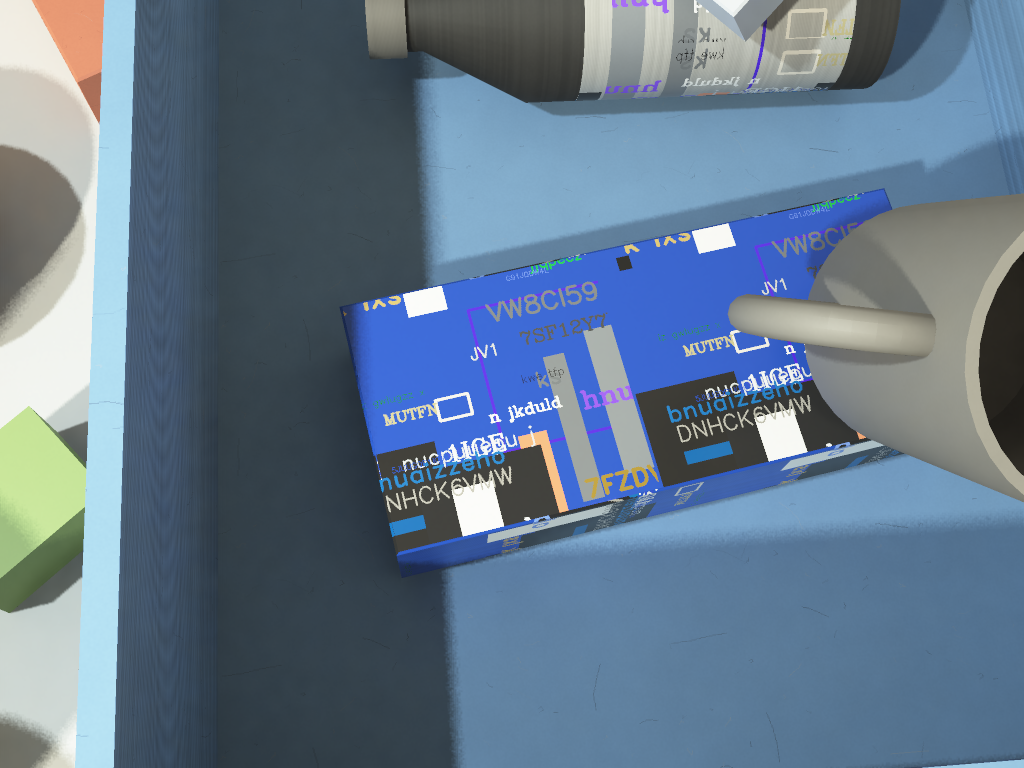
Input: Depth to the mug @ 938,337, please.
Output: about 26.8 centimetres
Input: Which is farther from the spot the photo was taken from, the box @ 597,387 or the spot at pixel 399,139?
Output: the spot at pixel 399,139
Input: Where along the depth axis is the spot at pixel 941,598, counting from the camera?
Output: about 39.0 centimetres
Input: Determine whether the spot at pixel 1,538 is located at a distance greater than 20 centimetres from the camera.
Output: yes
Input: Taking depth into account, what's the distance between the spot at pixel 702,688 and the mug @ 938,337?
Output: about 15.6 centimetres
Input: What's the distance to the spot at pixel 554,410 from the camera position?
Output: about 36.4 centimetres
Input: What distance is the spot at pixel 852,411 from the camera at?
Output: about 34.1 centimetres
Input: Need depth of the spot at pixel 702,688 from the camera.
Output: about 37.7 centimetres
